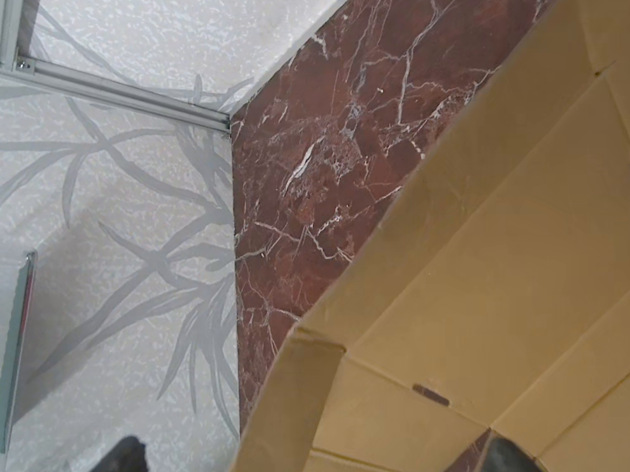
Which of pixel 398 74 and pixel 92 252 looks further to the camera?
pixel 92 252

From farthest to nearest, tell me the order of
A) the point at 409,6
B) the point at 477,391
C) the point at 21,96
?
the point at 21,96
the point at 409,6
the point at 477,391

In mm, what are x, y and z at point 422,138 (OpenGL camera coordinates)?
(117, 102, -470)

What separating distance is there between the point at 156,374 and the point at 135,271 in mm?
172

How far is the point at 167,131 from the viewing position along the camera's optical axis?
2.798ft

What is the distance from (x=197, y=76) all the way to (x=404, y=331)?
0.724 metres

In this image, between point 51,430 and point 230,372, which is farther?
point 230,372

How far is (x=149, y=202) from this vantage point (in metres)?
0.802

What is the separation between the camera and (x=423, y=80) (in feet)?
1.553

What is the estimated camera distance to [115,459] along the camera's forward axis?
0.284 feet

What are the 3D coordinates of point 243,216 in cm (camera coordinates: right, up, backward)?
(-13.2, 3.5, -78.3)

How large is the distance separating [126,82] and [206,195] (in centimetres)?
25.0

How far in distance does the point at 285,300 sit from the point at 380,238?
19.71 inches

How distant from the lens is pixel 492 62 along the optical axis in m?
0.408

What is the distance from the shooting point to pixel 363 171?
54.2cm

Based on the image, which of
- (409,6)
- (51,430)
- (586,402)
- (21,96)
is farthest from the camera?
(21,96)

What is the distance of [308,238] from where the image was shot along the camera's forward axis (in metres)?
0.619

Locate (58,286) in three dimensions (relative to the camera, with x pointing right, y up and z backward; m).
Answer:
(-0.413, -0.075, -0.687)

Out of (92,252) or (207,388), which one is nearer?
(92,252)

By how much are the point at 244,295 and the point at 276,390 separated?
59.6cm

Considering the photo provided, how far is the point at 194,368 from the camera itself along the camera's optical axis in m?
0.792

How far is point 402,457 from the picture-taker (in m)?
0.254

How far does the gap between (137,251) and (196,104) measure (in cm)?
30.7
